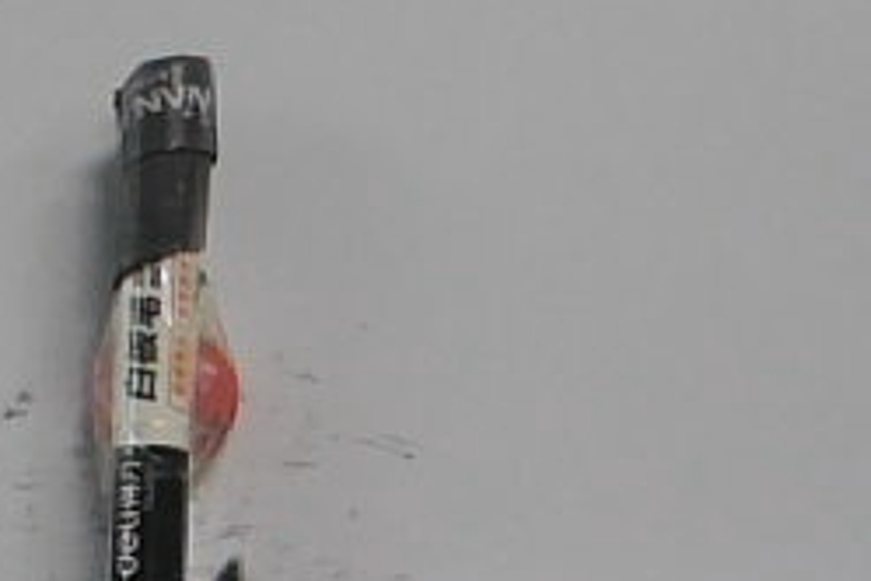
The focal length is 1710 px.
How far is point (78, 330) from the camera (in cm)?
34.0
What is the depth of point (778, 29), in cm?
35.5
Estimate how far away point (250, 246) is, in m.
0.345
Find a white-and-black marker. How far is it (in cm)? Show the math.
Pixel: (166, 106)
Opposite edges: (105, 366), (196, 369)
Apparent size = √((196 − 105)² + (369 − 366)²) = 91 px
Actual size ≈ 1.7 cm
Distance from the camera = focal length × actual size ÷ apparent size = 1710 × 1.7 ÷ 91 = 31.9 cm
